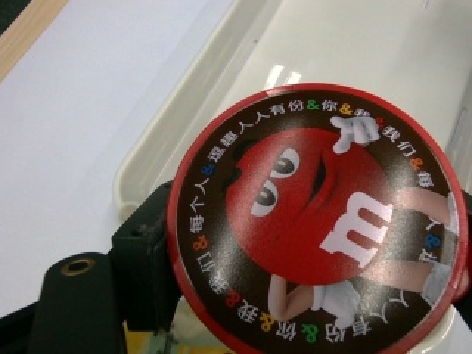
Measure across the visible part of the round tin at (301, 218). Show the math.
Real span ~ 6.5 cm
Edges: (167, 218), (465, 218)
Span in the image = 465 - 167 = 298 px
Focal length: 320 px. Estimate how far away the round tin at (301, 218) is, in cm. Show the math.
Distance = focal length * real span / span in the image = 320 * 6.5 / 298 = 7.0 cm
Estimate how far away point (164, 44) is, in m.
0.293
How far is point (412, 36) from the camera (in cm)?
26.6
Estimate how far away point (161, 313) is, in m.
0.071
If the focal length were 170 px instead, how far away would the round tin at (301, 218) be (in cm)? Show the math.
Distance = focal length * real span / span in the image = 170 * 6.5 / 298 = 3.7 cm
